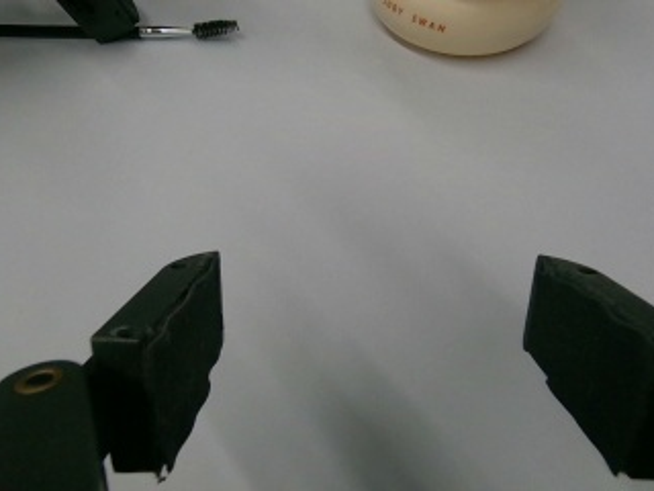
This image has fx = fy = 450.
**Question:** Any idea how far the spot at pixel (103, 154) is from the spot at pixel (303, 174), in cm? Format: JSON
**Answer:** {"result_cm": 9.5}

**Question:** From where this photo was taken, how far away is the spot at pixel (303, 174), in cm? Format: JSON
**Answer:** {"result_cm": 19.2}

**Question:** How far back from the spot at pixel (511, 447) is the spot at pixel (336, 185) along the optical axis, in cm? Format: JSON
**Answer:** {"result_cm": 5.7}

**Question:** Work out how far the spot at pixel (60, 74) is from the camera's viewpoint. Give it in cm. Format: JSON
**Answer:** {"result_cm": 24.0}

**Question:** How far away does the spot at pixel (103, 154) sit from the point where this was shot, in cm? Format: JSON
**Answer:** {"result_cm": 20.6}

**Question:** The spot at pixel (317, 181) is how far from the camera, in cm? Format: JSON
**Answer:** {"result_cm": 19.0}

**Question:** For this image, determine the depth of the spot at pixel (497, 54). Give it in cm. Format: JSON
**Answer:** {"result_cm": 22.9}

